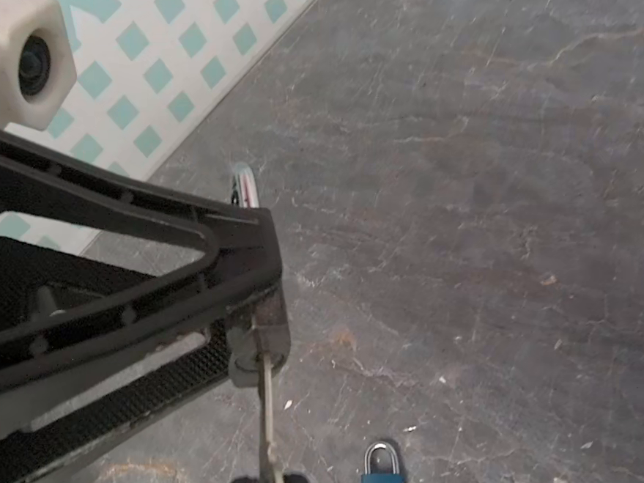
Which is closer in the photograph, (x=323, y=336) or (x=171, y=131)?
(x=323, y=336)

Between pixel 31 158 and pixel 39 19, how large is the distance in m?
0.068

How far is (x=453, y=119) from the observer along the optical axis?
0.426 metres

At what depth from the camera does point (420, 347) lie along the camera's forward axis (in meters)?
0.343

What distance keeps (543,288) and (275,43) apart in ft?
1.327

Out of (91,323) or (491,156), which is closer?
(91,323)

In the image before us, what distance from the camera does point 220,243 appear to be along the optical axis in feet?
0.338

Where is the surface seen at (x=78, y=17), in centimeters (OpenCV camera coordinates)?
(-25.8, -22.1, 48.9)

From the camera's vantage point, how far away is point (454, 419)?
0.313 meters

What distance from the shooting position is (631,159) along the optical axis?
355 mm

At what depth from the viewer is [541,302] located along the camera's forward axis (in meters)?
0.329

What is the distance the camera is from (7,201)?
0.100 meters

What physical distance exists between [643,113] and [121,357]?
1.300 feet

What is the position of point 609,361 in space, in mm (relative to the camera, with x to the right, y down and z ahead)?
(161, 64, 301)

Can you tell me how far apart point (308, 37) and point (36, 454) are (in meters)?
0.531

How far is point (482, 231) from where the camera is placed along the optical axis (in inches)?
14.46

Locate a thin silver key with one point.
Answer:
(269, 413)

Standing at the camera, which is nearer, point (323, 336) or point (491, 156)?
point (323, 336)
